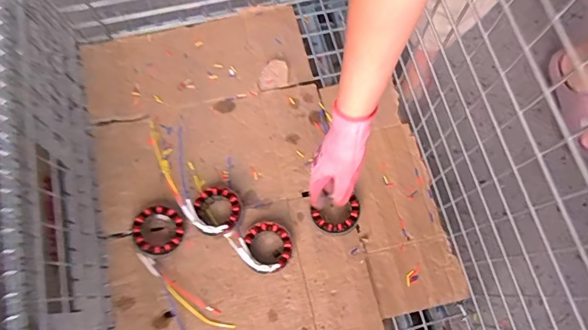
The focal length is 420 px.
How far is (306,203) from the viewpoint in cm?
75.1

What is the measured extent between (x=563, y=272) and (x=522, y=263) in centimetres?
7.1

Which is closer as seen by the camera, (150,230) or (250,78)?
(150,230)

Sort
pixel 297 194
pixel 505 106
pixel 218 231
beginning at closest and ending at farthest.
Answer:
pixel 505 106 → pixel 218 231 → pixel 297 194

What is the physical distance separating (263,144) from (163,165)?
18.5cm

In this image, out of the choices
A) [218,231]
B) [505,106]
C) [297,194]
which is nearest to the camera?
[505,106]

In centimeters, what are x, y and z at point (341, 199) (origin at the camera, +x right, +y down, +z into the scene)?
(6.1, 4.5, 54.6)

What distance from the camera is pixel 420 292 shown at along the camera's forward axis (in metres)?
0.707

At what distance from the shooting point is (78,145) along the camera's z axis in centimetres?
72.6

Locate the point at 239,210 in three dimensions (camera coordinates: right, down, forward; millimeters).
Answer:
(-93, 78, 715)

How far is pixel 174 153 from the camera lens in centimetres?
77.9

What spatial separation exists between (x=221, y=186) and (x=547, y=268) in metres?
0.512

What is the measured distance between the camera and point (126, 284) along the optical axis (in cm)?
69.8

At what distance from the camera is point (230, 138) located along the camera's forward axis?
2.567 feet

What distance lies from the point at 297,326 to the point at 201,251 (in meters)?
0.205

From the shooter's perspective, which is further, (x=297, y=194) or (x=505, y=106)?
(x=297, y=194)

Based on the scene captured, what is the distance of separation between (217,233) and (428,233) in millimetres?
367

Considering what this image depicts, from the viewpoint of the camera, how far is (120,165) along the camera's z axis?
748 millimetres

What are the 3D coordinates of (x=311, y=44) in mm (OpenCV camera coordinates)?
(37, -252, 882)

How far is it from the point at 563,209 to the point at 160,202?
61.5 cm

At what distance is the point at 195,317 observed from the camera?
69.9 centimetres

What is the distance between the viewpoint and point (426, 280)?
71.6 cm

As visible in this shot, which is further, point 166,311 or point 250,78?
point 250,78
